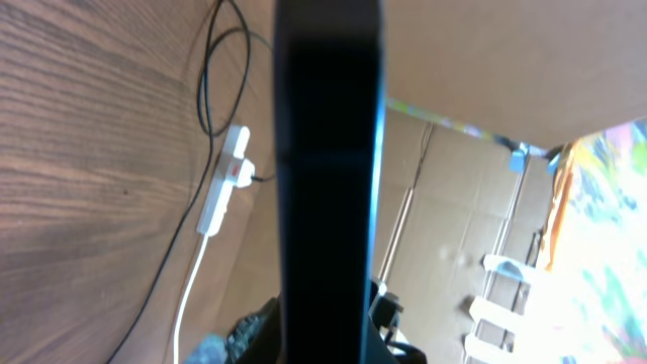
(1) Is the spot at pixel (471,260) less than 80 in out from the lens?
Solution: yes
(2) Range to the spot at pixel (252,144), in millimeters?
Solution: around 771 mm
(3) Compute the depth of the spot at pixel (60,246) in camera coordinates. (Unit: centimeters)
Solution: around 28.5 cm
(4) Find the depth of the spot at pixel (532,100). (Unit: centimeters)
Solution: around 71.4 cm
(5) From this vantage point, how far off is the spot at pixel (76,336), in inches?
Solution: around 13.6 in
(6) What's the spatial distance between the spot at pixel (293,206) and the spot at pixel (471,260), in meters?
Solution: around 1.070 m
